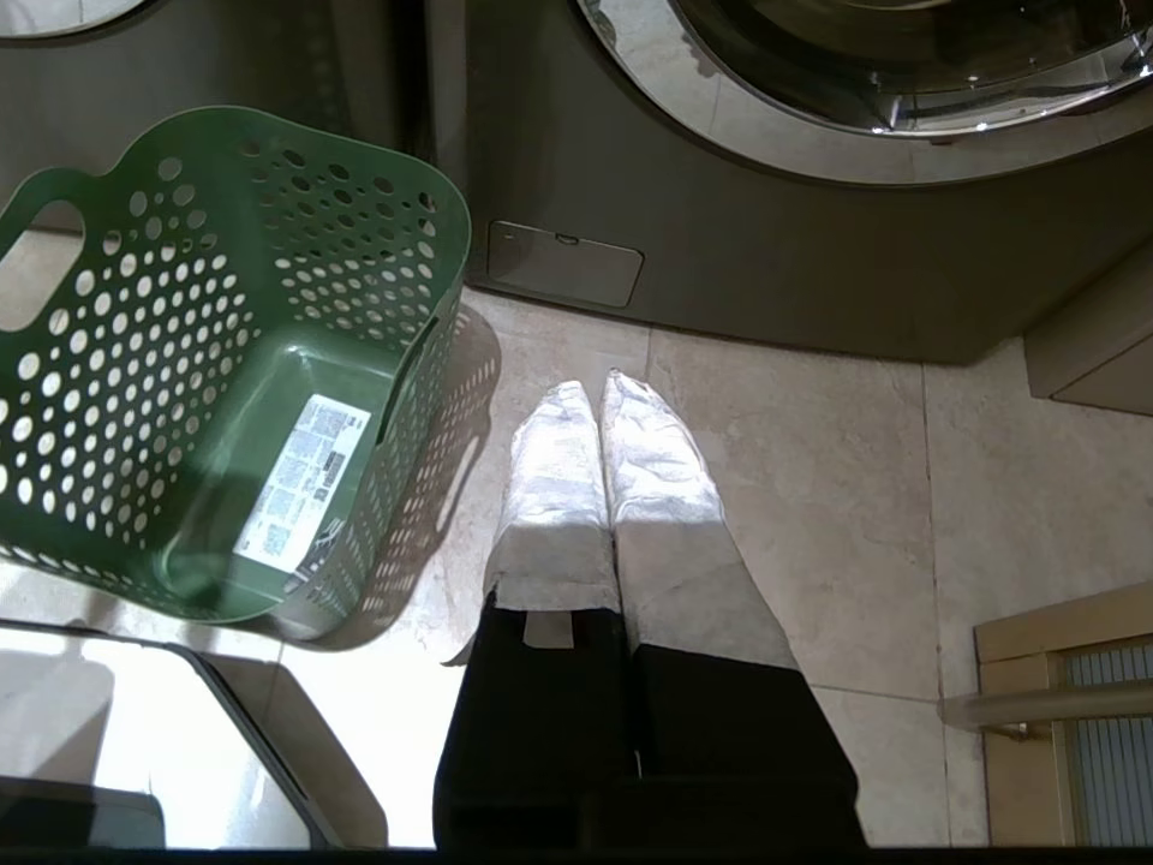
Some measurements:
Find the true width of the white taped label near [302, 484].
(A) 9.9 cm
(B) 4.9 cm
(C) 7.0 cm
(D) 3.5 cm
C
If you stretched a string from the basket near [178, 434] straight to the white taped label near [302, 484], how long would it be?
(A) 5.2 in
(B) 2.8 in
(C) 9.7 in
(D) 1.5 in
A
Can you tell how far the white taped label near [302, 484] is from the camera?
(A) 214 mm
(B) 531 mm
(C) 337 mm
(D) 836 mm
D
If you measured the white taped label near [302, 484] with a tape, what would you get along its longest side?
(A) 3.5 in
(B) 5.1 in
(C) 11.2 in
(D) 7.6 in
D
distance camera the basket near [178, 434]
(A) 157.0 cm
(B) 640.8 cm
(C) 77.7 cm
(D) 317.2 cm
C
